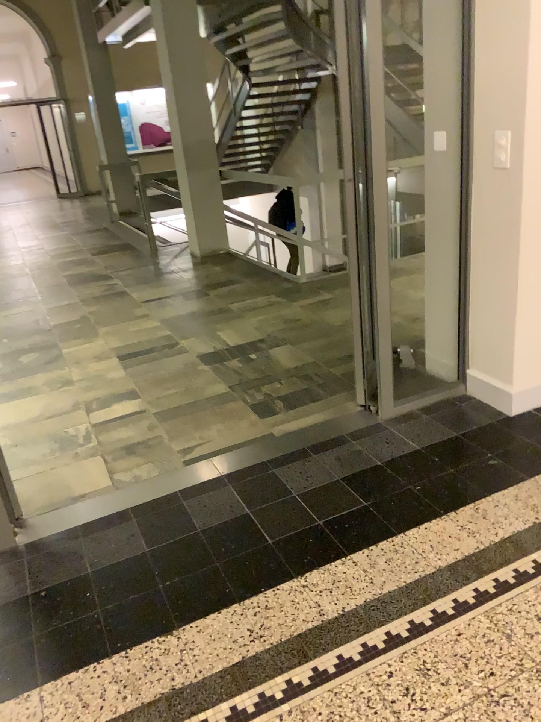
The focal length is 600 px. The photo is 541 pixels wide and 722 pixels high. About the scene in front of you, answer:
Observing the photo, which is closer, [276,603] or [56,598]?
[276,603]

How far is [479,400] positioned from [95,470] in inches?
71.1

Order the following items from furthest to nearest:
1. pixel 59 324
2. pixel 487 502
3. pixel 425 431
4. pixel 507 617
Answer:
pixel 59 324
pixel 425 431
pixel 487 502
pixel 507 617

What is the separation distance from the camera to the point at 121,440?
2.88m

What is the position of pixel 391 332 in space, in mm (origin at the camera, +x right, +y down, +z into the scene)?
(690, -114, 3363)

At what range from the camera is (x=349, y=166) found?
8.18ft

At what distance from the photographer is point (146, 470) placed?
2.60m

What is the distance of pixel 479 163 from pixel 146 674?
2.26 m

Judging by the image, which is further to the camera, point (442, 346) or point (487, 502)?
point (442, 346)

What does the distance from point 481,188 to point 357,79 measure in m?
0.71

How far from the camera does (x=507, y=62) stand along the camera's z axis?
224 cm

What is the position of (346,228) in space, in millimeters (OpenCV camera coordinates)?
(344, -555, 2658)

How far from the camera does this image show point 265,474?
249cm

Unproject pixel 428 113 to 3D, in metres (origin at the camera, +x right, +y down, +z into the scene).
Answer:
(0.70, -1.06, 2.64)

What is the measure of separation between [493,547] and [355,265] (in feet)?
4.34

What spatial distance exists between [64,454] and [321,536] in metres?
1.36

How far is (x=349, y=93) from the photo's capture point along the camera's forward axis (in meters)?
2.35

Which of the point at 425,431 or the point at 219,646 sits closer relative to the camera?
the point at 219,646

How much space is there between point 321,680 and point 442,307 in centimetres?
192

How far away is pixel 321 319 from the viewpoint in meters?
4.26

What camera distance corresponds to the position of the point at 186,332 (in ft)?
14.0

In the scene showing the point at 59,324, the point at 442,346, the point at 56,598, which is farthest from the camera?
the point at 59,324

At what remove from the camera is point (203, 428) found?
9.51ft
